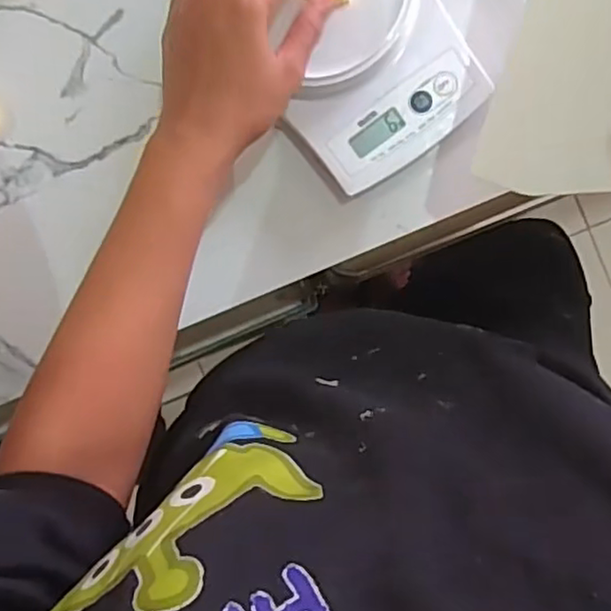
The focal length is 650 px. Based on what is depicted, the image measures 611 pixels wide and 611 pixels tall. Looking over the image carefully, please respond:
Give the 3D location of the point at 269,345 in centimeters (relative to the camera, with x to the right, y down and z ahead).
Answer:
(-2.4, 2.6, 42.1)

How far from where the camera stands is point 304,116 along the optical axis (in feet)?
1.44

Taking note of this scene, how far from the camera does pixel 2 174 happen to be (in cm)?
47.0

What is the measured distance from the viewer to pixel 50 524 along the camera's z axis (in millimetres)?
266

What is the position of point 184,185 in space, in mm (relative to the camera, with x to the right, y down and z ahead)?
(-66, -66, 353)

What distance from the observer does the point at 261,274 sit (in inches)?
18.49

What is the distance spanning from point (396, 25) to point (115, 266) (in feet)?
0.77

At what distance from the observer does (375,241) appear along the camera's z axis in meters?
0.47

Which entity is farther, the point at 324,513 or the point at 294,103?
the point at 294,103

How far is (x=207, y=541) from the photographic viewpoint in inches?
7.46

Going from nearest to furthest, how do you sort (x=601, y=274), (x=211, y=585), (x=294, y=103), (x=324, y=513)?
1. (x=211, y=585)
2. (x=324, y=513)
3. (x=294, y=103)
4. (x=601, y=274)

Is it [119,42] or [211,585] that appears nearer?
[211,585]

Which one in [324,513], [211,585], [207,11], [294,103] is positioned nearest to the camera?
[211,585]

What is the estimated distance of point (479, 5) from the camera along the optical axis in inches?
17.71

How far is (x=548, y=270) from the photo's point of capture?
69.7 centimetres

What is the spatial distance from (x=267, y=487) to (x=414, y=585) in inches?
2.36

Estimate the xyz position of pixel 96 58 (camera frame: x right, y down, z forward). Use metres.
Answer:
(-0.151, -0.178, 0.462)

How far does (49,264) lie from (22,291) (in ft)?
0.10

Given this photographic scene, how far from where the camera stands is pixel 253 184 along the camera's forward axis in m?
0.46

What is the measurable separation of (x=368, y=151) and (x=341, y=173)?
0.91 inches

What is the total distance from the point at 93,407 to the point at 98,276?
72 millimetres

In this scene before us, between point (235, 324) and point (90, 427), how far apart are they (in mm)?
344

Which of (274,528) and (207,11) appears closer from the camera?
(274,528)
